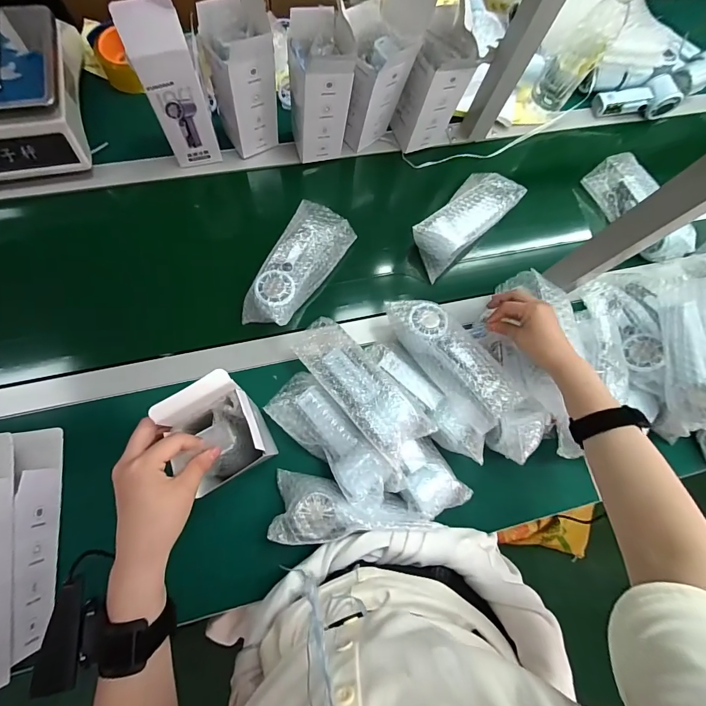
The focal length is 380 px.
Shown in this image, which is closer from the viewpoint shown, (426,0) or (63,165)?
(426,0)

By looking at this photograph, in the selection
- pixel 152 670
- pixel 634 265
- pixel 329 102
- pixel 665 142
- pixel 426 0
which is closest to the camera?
pixel 152 670

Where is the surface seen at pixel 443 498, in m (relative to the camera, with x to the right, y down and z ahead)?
(0.113, 0.182, 0.492)

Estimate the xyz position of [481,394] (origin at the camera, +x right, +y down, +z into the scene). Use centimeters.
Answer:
(15.6, 5.0, 47.4)

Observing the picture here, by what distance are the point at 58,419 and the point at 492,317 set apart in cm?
60.0

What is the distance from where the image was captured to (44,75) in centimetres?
49.7

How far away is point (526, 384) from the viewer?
1.746 ft

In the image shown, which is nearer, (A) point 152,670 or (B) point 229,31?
(A) point 152,670

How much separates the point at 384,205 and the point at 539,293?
41.0cm

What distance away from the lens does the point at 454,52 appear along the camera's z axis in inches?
20.20

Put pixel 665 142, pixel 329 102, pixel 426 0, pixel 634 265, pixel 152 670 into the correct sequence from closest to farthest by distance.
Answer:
pixel 152 670, pixel 426 0, pixel 329 102, pixel 634 265, pixel 665 142

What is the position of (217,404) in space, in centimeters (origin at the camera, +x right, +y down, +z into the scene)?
(-12.6, 4.7, 34.8)

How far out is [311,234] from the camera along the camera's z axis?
1.848 ft

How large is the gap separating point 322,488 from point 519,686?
0.282 meters

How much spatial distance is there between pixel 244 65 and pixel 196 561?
0.652m

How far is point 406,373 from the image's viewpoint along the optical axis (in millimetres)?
541

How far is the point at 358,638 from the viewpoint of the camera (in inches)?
11.23

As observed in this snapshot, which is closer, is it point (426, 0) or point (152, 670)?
point (152, 670)

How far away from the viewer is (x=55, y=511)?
18.37 inches

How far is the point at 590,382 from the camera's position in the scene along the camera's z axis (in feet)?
1.409

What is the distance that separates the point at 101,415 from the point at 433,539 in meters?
0.484

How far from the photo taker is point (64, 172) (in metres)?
0.561

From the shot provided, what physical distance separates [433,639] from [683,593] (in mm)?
155
